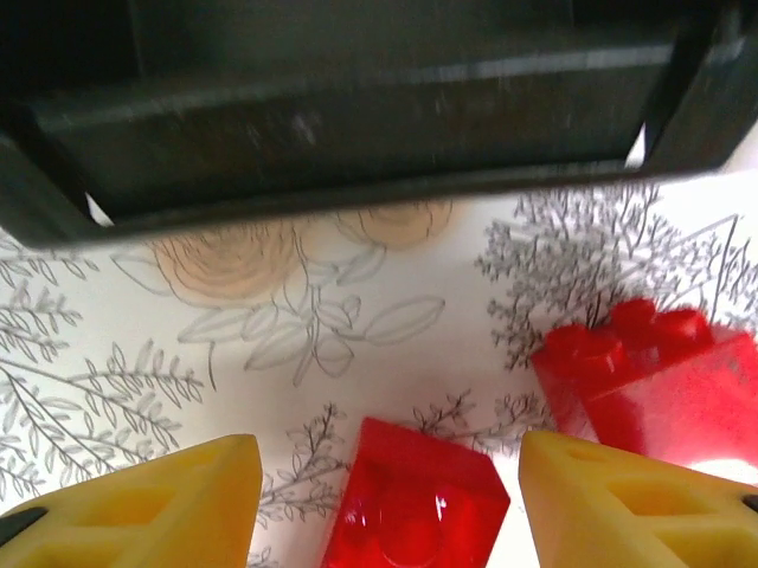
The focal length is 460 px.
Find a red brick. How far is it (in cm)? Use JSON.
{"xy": [415, 503], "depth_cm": 8.9}
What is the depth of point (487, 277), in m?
0.110
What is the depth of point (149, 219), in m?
0.078
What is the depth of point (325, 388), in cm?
11.2
